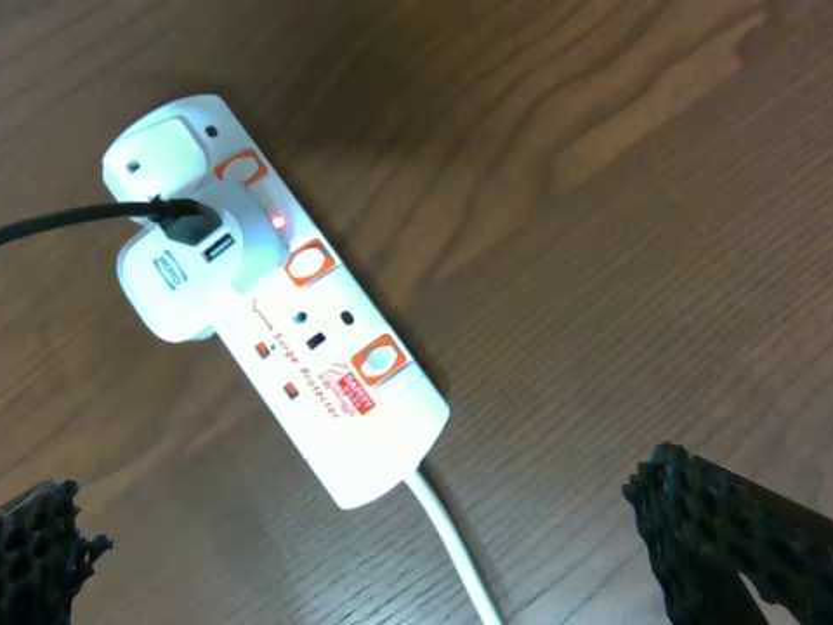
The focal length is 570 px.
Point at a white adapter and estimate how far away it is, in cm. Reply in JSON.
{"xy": [235, 271], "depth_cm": 22.8}
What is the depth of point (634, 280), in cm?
26.4
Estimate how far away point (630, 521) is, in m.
0.257
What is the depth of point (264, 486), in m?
0.279
